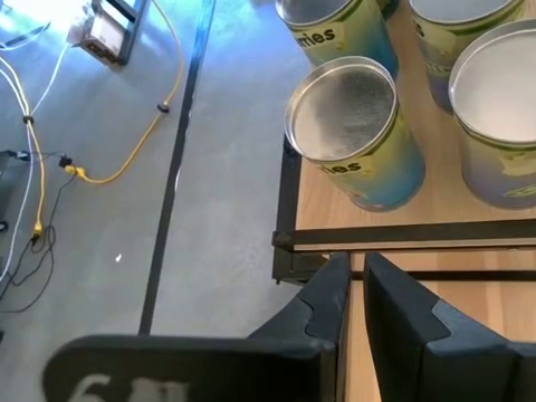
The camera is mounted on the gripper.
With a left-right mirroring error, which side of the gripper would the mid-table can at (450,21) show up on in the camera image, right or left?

left

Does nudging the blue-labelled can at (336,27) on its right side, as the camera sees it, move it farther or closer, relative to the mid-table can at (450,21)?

farther

